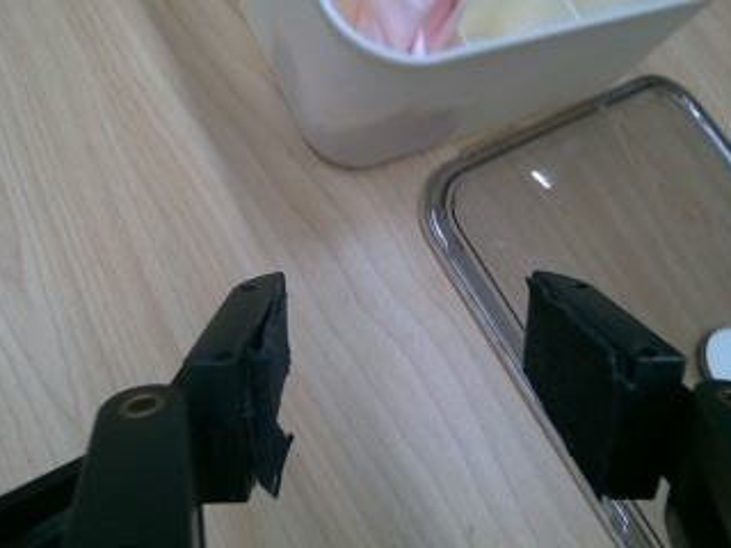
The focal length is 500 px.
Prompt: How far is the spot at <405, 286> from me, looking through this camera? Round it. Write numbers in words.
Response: Twenty-one centimetres.

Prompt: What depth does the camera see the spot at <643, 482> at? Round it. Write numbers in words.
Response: Seven centimetres.

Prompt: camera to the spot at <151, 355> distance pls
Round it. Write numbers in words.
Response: Seventeen centimetres.

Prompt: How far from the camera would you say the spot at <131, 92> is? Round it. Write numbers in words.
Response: Twenty centimetres.

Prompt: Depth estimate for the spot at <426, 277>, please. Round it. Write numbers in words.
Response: Twenty-one centimetres.

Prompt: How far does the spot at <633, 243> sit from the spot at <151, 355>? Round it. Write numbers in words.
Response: Twenty-three centimetres.

